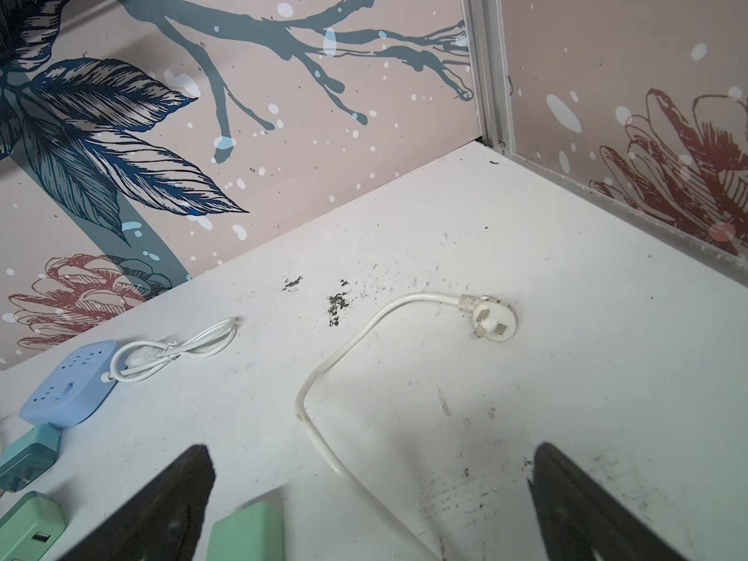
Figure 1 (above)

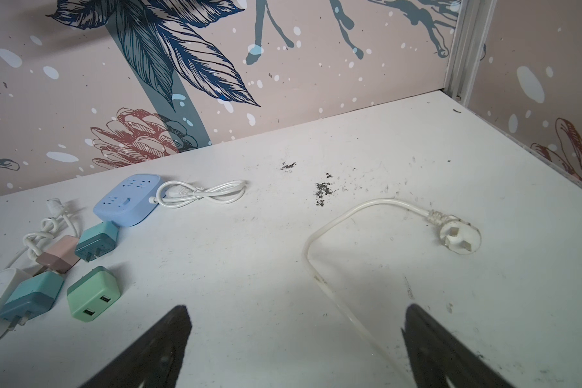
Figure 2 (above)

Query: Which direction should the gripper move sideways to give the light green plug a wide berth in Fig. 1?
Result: right
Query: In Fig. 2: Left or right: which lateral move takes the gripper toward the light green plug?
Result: left
